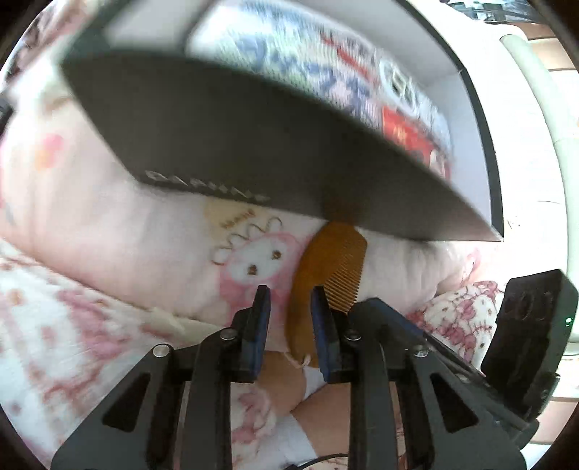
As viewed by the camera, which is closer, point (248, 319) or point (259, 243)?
point (248, 319)

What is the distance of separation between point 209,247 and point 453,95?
1.040 feet

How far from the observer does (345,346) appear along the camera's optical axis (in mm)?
72

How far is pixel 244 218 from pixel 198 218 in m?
0.028

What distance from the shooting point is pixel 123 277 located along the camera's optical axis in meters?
0.102

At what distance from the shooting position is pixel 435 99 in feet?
0.641

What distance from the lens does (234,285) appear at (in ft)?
0.425

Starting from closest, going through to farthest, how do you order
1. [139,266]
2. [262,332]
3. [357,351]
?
[357,351] < [262,332] < [139,266]

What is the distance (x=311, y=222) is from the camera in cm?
15.0

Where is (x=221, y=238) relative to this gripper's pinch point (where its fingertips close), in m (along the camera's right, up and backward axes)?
(-0.040, 0.034, 0.002)

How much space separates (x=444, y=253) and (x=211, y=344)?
0.256m

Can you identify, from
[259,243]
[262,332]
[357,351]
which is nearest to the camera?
[357,351]

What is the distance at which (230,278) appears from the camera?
0.129 m

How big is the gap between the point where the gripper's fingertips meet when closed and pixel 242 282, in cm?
2.9

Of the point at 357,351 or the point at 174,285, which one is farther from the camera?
the point at 174,285

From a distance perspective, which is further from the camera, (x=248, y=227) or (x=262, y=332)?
(x=248, y=227)

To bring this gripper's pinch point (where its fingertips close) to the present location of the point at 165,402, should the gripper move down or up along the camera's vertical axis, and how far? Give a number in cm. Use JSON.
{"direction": "down", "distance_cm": 1.8}

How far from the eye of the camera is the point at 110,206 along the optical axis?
0.332 feet

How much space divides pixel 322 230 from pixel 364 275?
56 millimetres

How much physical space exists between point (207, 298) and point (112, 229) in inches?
2.85

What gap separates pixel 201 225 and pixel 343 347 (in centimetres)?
10.0

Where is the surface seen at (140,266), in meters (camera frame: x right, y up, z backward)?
(-0.085, -0.017, -0.107)

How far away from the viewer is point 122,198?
0.105 m

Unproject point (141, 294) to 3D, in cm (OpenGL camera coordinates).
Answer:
(-8.6, -3.3, -10.7)

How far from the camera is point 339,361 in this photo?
6.6cm

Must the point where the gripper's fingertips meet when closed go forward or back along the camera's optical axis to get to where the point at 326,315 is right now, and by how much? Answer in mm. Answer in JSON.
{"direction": "back", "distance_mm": 41}

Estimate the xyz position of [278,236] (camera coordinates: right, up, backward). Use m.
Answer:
(-0.006, 0.000, -0.142)
